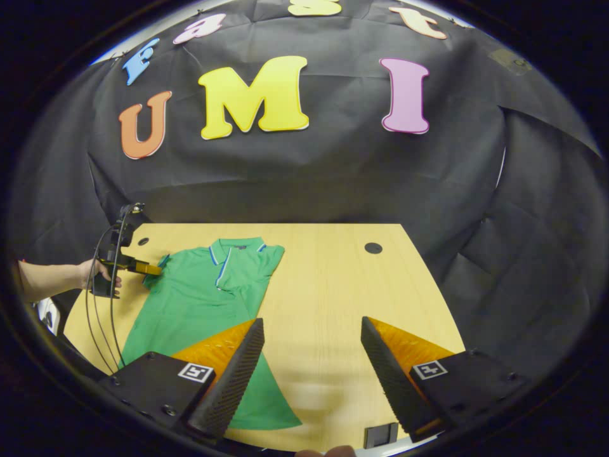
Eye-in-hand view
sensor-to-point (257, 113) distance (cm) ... 49.8
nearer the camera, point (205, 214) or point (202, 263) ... point (202, 263)
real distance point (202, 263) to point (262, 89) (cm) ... 59.4
